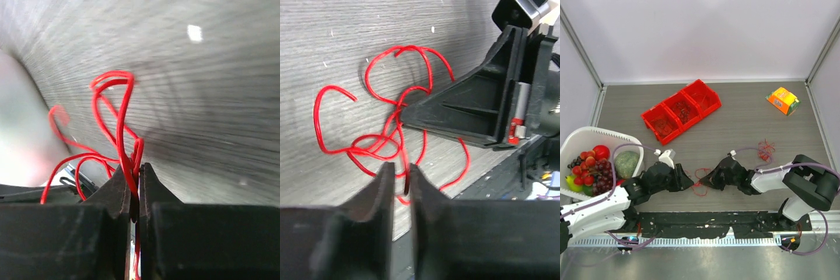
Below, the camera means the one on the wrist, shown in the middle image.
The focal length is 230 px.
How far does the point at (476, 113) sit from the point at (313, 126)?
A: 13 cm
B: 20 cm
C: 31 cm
A
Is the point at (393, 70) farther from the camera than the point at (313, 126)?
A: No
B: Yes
B
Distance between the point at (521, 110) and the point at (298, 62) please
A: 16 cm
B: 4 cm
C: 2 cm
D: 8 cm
A
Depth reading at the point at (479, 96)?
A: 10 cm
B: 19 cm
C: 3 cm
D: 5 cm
B
